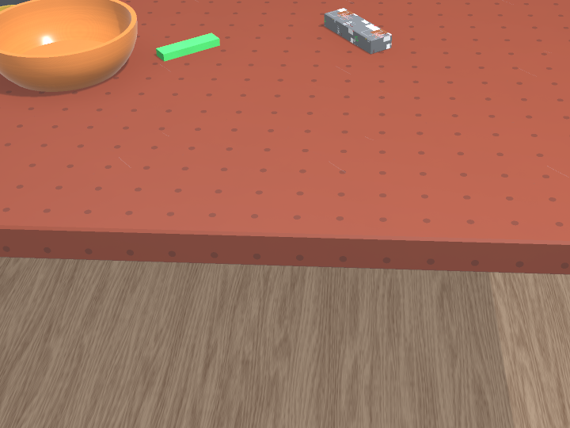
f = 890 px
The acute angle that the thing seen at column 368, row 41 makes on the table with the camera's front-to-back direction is 30 degrees.
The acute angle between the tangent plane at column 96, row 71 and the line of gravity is 25 degrees.
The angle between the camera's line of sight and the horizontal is 35 degrees.
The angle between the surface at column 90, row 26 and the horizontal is 60 degrees.
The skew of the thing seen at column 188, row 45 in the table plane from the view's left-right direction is 33 degrees.
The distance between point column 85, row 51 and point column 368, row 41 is 270 millimetres.
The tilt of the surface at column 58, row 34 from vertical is 37 degrees.
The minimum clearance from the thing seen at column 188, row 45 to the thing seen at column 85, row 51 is 22 millimetres.
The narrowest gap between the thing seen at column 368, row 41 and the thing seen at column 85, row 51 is 194 millimetres.
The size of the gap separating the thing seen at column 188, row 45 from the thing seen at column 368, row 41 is 114 millimetres.
